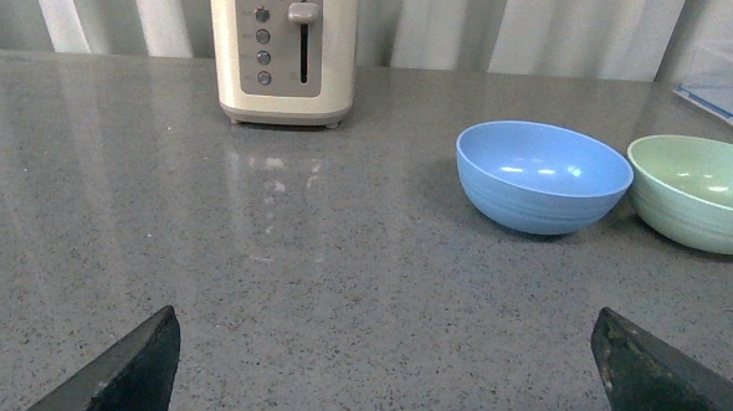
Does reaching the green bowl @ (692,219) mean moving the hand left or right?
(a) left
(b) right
(b) right
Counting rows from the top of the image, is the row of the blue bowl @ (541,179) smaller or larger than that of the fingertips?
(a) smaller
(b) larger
(a) smaller
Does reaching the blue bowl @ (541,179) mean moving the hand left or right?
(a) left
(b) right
(b) right
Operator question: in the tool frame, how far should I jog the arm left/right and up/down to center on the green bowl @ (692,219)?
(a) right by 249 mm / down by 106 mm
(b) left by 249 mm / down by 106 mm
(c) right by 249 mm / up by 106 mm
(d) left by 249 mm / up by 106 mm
(a) right by 249 mm / down by 106 mm
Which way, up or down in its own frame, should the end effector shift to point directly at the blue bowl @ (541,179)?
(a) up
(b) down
(b) down
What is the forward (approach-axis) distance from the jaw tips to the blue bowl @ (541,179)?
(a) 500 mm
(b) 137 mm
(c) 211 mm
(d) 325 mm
(d) 325 mm
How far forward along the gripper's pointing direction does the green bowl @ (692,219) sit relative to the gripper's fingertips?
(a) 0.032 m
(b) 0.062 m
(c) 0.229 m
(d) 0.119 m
(c) 0.229 m
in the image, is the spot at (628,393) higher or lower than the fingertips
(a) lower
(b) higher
(a) lower
